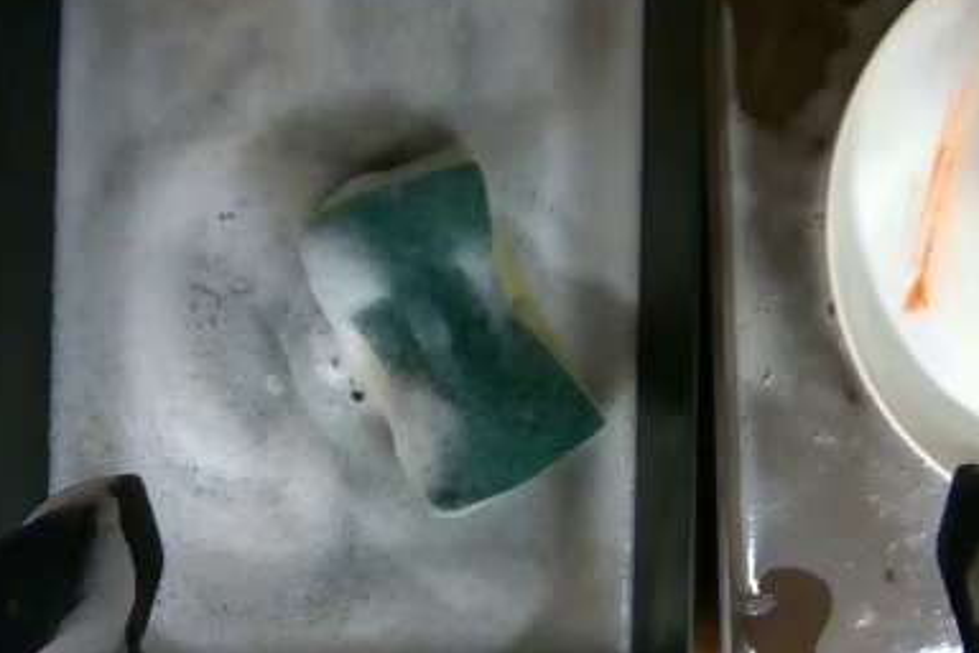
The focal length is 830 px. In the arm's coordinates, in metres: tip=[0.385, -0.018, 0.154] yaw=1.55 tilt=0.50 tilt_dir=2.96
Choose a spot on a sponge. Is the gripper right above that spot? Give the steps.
Sponge: at (488, 409)
Where the gripper would land: (510, 365)
Error right in the picture ≈ -0.006 m
Error up in the picture ≈ -0.011 m
Picture right, in the arm's axes = (cos(yaw), sin(yaw)) = (cos(1.55), sin(1.55)) = (0.021, 1.000)
Picture up, in the arm's axes = (-sin(yaw), cos(yaw)) = (-1.000, 0.021)
Move = error right · picture right + error up · picture up = -0.006 · (0.021, 1.000) + (-0.011) · (-1.000, 0.021) = (0.011, -0.006) m
Target = tip + move = (0.385, -0.018) + (0.011, -0.006) = (0.396, -0.024) m
Length of the move = √(0.011² + (-0.006)²) = 0.013 m
Lined up (within 0.02 m)? 0.013 < 0.02, so yes
